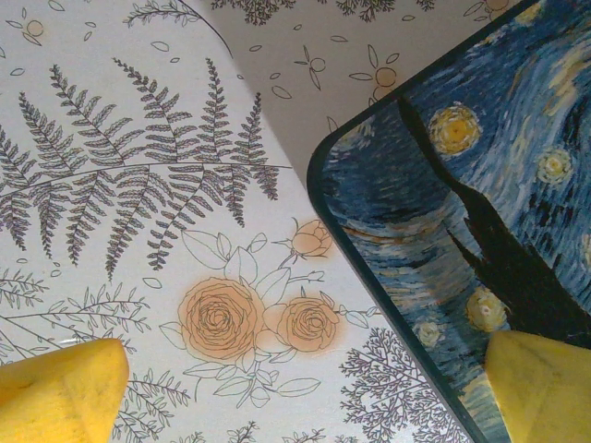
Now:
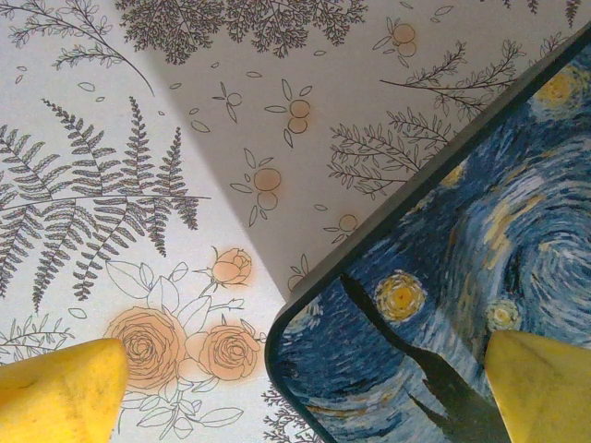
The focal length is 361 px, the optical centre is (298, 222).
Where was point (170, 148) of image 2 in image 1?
[249, 114]
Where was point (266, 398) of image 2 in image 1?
[343, 369]
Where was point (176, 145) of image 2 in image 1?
[256, 111]
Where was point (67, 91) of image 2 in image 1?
[140, 51]
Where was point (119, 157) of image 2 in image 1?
[195, 122]
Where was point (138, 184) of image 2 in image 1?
[215, 151]
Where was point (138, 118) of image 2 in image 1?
[216, 81]
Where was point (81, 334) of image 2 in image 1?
[156, 304]
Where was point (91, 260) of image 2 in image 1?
[166, 229]
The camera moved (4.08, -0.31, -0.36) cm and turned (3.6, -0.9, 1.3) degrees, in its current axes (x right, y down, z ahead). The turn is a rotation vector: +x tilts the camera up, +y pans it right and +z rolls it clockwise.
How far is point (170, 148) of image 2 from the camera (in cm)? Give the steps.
In image 1: (249, 114)
Lens distortion: small
With the camera's turn undone = (249, 114) rotated by (-3.6, 0.9, -1.3) degrees = (253, 140)
Disparity in x = 253 − 170 = 83 px
Pixels from centre = 253 − 298 = -45 px
Depth = (focal length × move right − pixels from centre × move ahead) / disparity = (361 × 4.08 − (-45) × (-0.36)) / 83 = (1472.88 − 16.2) / 83 = 1456.68 / 83 = 17.6 cm
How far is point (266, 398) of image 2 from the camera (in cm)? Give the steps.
In image 1: (343, 369)
Lens distortion: small
With the camera's turn undone = (343, 369) rotated by (-3.6, 0.9, -1.3) degrees = (354, 395)
Disparity in x = 354 − 266 = 88 px
Pixels from centre = 354 − 298 = 56 px
Depth = (focal length × move right − pixels from centre × move ahead) / disparity = (361 × 4.08 − 56 × (-0.36)) / 88 = (1472.88 − (-20.16)) / 88 = 1493.04 / 88 = 17.0 cm
